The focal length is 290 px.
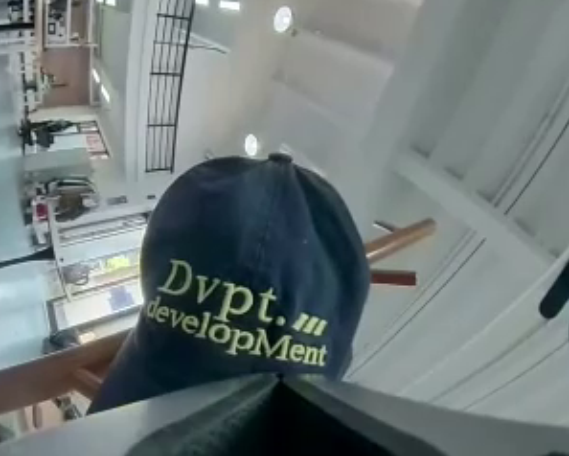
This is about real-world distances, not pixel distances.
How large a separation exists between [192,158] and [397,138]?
6.993m

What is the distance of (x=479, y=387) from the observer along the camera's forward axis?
1.588 m

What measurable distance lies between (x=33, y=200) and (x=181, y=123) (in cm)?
383.2

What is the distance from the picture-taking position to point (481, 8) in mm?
1114

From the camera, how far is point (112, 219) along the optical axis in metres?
5.532

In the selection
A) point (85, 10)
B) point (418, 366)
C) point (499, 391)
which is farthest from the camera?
point (85, 10)

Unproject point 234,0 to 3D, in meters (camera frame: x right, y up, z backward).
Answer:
(-1.106, 5.223, -5.605)

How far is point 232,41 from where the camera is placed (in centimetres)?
614.9

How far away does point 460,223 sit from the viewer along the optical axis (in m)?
1.570

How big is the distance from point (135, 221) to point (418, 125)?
5.857 metres

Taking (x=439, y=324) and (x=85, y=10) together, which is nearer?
(x=439, y=324)

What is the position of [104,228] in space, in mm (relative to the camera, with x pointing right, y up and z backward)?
(-3726, -11, -5396)

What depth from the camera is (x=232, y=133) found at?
7.497 meters

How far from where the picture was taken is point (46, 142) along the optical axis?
5852mm

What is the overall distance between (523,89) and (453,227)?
862 millimetres

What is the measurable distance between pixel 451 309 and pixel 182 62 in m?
6.901

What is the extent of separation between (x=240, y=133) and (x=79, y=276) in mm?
6166

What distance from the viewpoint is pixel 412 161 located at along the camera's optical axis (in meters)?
1.566

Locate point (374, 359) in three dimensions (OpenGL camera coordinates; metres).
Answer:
(0.757, -1.096, -2.244)

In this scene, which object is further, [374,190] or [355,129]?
[355,129]

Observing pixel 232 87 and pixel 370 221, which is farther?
pixel 232 87

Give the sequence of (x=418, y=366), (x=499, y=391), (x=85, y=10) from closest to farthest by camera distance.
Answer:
(x=499, y=391)
(x=418, y=366)
(x=85, y=10)

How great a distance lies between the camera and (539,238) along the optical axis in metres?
1.247
